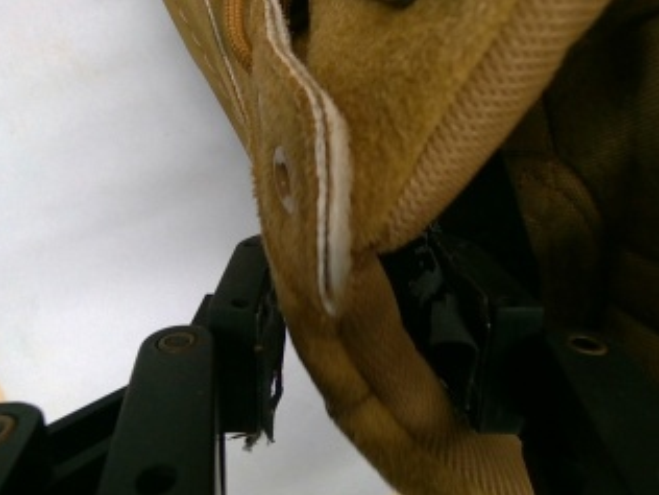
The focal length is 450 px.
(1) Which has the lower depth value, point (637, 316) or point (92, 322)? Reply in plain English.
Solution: Pretty sure it's point (637, 316).
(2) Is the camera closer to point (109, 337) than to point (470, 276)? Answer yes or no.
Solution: no
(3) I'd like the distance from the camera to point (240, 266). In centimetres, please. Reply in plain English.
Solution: Close to 9.2 cm.
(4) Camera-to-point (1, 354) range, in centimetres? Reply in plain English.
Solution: Depth: 20.3 cm.
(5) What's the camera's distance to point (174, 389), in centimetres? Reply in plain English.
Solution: Roughly 6.1 cm.
